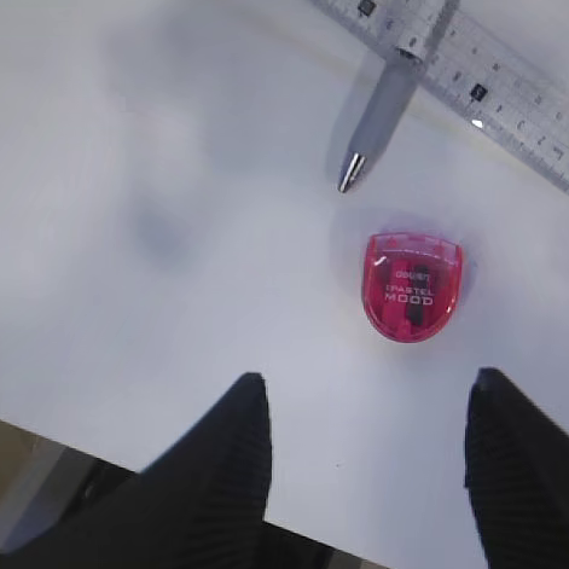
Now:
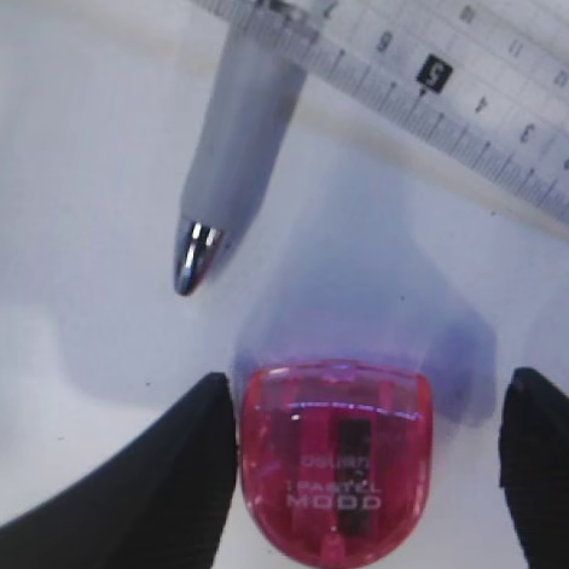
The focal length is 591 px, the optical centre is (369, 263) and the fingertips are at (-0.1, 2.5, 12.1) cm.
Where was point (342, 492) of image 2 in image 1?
[413, 293]
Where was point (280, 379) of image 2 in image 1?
[385, 238]
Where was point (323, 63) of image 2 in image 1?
[428, 83]
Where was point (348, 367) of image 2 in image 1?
[420, 235]
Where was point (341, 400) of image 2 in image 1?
[415, 249]
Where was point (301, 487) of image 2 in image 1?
[393, 289]
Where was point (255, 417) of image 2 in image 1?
[371, 255]
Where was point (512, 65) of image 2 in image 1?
[516, 92]
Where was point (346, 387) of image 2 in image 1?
[419, 244]
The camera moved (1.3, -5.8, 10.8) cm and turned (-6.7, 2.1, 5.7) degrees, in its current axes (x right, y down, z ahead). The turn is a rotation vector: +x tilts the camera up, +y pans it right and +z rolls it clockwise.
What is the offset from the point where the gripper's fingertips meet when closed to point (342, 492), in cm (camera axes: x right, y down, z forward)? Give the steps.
In image 1: (413, 293)
Lens distortion: small
Without the rotation = (413, 293) rotated by (6.7, -2.1, -5.7) degrees = (391, 220)
Parallax in y = 220 - 492 = -272 px
Pixels from centre = 220 - 263 = -43 px
Depth = (focal length * move down - pixels from centre * move ahead) / parallax = (591 * (-5.8) - (-43) * 10.8) / (-272) = (-3427.8 - (-464.4)) / (-272) = -2963.4 / (-272) = 10.9 cm
Right of the camera = (x - centre x) * depth / focal length = (342 - 369) * 10.9 / 591 = -0.5 cm
Down from the camera = (y - centre y) * depth / focal length = (492 - 263) * 10.9 / 591 = 4.2 cm
From the fingertips = (right, down, depth) - fingertips = (-0.5, 4.2, 10.9) - (-0.1, 2.5, 12.1) = (-0.4, 1.7, -1.2) cm
If I closed now, would that point be between the fingertips? maybe
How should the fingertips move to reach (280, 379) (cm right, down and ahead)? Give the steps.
In image 1: (385, 238)
Lens distortion: small
Without the rotation = (385, 238) rotated by (6.7, -2.1, -5.7) degrees = (357, 168)
Parallax in y = 168 - 379 = -211 px
Pixels from centre = 168 - 263 = -95 px
Depth = (focal length * move down - pixels from centre * move ahead) / parallax = (591 * (-5.8) - (-95) * 10.8) / (-211) = (-3427.8 - (-1026)) / (-211) = -2401.8 / (-211) = 11.4 cm
Right of the camera = (x - centre x) * depth / focal length = (280 - 369) * 11.4 / 591 = -1.7 cm
Down from the camera = (y - centre y) * depth / focal length = (379 - 263) * 11.4 / 591 = 2.2 cm
From the fingertips = (right, down, depth) - fingertips = (-1.7, 2.2, 11.4) - (-0.1, 2.5, 12.1) = (-1.6, -0.3, -0.7) cm
If I closed now, would that point be between the fingertips? yes
